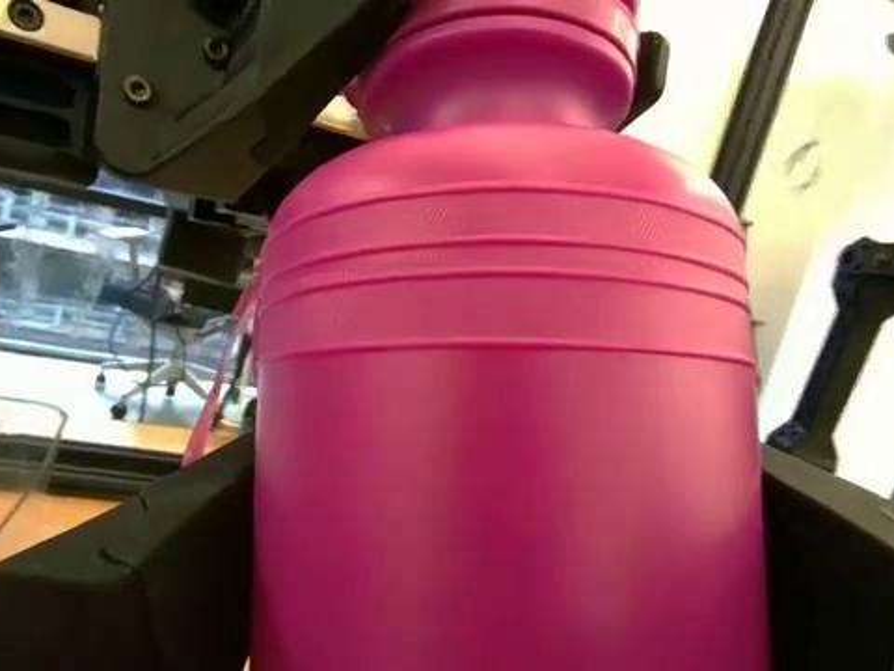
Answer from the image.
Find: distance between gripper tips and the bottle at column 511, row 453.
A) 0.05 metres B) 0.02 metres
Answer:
A
